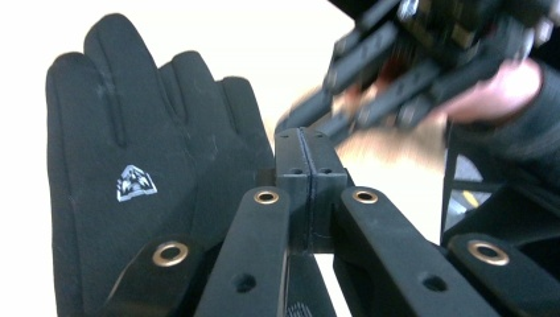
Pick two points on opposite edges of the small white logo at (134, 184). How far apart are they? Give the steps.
True size ≈ 1.7 cm
Edge pixels: (129, 165), (137, 195)
Apparent size = √((137 - 129)² + (195 - 165)²) = 31 px
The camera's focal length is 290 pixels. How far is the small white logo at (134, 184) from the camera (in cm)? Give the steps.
Distance from the camera = focal length · true size / apparent size = 290 · 1.7 / 31 = 15.9 cm
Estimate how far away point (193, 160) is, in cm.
17.4
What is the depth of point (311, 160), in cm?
9.4
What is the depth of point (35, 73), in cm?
15.3
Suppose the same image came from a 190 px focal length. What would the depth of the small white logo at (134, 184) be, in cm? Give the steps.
Distance from the camera = focal length · true size / apparent size = 190 · 1.7 / 31 = 10.4 cm
